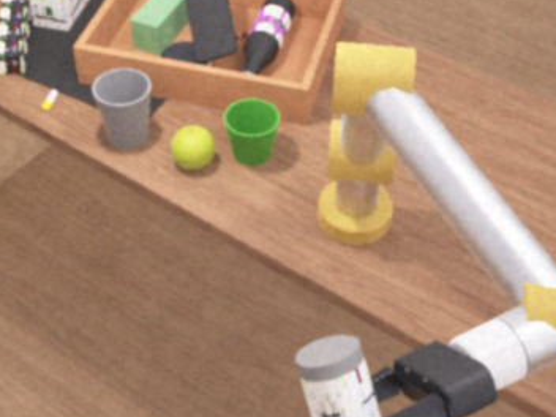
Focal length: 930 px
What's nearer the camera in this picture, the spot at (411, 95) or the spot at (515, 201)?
spot at (411, 95)

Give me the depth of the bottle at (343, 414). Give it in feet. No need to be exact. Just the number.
3

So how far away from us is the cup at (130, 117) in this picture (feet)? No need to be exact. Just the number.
5

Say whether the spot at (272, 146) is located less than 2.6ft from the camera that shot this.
No.

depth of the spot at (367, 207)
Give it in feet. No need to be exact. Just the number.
4

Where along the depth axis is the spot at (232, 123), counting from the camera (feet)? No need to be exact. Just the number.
5

